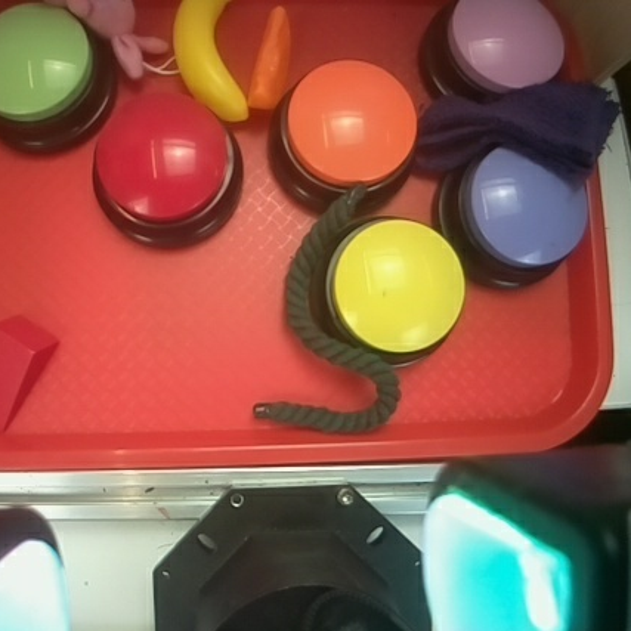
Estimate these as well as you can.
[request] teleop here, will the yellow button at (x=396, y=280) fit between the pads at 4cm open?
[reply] No
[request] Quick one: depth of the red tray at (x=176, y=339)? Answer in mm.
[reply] It's 289mm away.
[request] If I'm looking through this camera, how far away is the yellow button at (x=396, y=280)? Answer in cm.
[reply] Estimated at 25.7cm.
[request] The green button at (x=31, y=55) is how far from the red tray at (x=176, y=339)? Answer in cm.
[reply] About 17.8cm apart.
